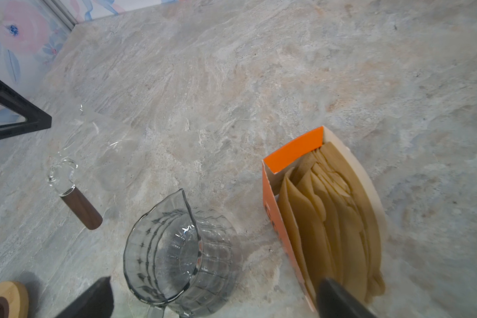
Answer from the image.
Would the brown paper coffee filters seen at (x=331, y=223) need to move right or left in this photo to end up aligned with the gripper?
left
which way from the jaws is the open orange cardboard box seen at (x=291, y=149) in the image, right or left?
right
in the picture, is the open orange cardboard box seen at (x=291, y=149) down or up relative to the brown paper coffee filters seen at (x=331, y=223)?
up
